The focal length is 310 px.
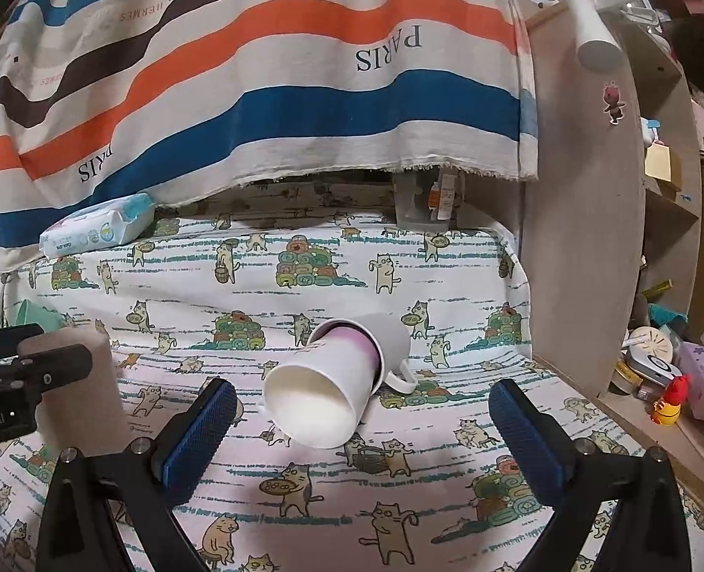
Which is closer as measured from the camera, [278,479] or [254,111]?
[278,479]

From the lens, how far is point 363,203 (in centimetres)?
51.3

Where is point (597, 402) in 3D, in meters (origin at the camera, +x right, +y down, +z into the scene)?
(0.270, 0.128, 0.236)

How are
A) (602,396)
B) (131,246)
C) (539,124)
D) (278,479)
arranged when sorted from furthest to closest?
(131,246)
(539,124)
(602,396)
(278,479)

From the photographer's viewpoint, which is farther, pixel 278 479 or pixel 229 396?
pixel 278 479

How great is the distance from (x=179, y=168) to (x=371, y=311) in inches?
13.54

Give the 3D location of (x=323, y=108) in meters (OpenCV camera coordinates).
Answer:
(-0.036, -0.215, 0.321)

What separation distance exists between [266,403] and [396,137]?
0.31 metres

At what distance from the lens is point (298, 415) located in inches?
9.47

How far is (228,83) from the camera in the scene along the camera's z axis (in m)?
0.30

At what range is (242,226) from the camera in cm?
42.6

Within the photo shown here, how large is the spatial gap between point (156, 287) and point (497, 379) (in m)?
0.45

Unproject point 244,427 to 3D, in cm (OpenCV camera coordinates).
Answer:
(-9.8, 12.7, 24.2)

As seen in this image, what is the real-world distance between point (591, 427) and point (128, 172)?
705 millimetres

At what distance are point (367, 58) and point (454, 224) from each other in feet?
0.89

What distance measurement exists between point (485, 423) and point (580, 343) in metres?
0.16

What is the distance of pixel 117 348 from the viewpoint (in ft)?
1.14

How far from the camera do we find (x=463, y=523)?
0.472ft

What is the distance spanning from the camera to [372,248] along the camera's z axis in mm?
376

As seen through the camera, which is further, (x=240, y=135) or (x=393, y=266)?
(x=393, y=266)

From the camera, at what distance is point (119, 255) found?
32.9 cm

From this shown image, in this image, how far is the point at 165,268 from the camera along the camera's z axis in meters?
0.34

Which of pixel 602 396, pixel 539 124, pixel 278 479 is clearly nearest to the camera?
pixel 278 479
